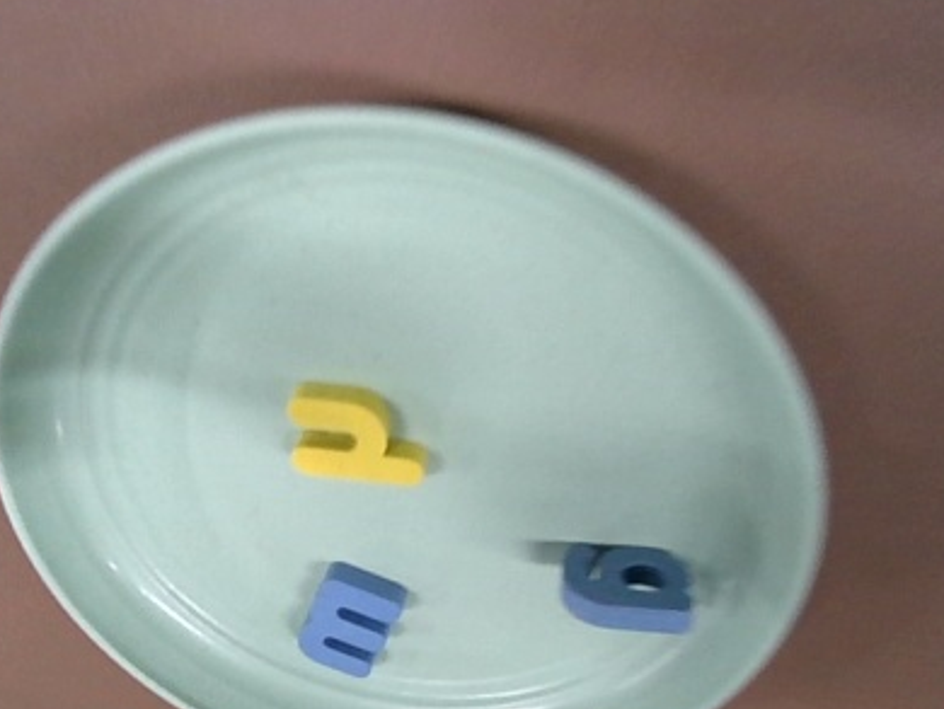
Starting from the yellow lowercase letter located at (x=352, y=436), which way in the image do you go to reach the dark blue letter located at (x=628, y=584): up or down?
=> Down
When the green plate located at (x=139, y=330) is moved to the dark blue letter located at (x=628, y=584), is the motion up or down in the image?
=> Down
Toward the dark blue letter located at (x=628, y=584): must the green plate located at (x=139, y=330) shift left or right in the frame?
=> Right
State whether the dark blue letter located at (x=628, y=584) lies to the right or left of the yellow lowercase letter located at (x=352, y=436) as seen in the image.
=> Right
